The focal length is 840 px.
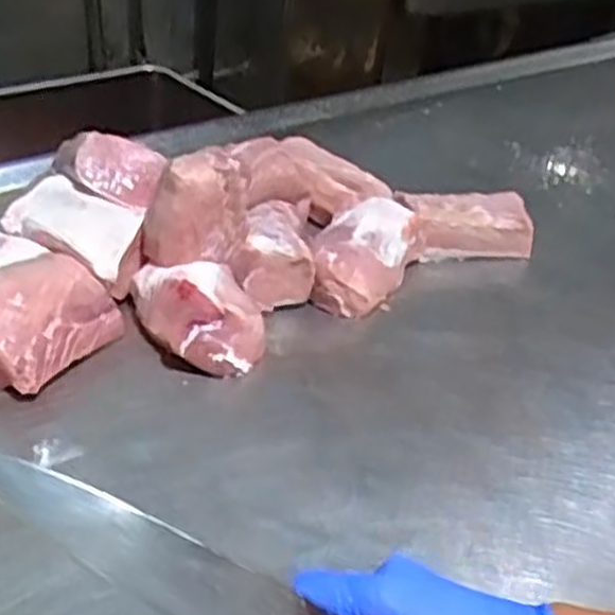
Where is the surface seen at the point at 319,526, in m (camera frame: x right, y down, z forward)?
(0.011, 0.208, 0.785)

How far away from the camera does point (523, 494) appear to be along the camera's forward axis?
0.834m

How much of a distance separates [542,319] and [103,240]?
56.7 cm

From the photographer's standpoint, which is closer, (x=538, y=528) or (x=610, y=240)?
(x=538, y=528)

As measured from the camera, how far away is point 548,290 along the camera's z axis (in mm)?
1170

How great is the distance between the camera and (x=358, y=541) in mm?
776

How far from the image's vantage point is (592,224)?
4.335 feet

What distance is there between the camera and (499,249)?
3.932ft

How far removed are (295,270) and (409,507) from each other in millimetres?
350

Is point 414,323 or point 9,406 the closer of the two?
point 9,406

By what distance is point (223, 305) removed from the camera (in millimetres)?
972

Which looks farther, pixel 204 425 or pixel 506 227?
pixel 506 227

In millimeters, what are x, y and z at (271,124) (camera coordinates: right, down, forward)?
(-63, -331, 1555)

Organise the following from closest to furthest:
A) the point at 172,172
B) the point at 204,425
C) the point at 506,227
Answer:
the point at 204,425
the point at 172,172
the point at 506,227

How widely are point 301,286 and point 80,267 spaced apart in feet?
0.864

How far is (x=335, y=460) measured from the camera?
2.813 ft

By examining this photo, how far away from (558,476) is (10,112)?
1572mm

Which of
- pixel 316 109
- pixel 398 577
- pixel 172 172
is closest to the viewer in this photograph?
pixel 398 577

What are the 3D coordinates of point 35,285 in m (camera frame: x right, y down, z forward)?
(-0.298, -0.023, 0.941)

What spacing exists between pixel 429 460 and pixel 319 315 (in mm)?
278

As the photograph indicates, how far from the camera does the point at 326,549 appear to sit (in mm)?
769

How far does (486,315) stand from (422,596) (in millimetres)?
706

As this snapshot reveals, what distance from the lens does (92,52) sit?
2.789 m
